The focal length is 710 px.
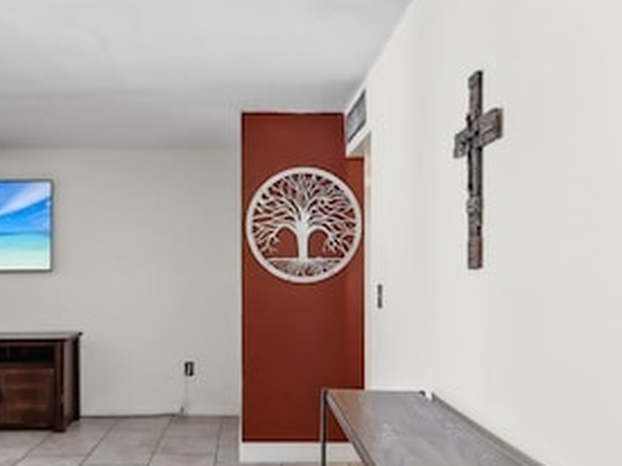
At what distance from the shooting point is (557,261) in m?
1.53

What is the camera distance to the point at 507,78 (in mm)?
1850

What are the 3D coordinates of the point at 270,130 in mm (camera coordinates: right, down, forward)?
(-275, -660, 4670)

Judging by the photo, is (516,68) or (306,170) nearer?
(516,68)

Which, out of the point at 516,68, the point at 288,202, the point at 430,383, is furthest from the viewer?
the point at 288,202

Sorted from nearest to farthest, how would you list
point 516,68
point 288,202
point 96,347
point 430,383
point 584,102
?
point 584,102 < point 516,68 < point 430,383 < point 288,202 < point 96,347

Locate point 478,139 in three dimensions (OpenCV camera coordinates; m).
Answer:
(0.45, -0.25, 1.98)

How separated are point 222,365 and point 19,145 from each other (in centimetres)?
256

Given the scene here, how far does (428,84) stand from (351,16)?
0.65m

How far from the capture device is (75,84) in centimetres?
408

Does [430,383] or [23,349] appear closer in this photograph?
[430,383]

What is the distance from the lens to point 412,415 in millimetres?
1989

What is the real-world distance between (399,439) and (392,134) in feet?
6.11

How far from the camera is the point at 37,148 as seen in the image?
6046mm

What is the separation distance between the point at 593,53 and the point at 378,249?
2.32 meters

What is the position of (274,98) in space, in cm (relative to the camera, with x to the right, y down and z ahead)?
(-23, -80, 436)

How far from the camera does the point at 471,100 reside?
2069 mm

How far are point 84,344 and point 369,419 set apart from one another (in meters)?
4.66

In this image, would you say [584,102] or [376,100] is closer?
[584,102]

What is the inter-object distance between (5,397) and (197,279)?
1.84 metres

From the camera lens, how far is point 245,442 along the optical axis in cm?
453

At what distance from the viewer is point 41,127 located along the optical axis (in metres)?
5.24

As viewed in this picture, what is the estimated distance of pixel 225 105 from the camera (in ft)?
14.8
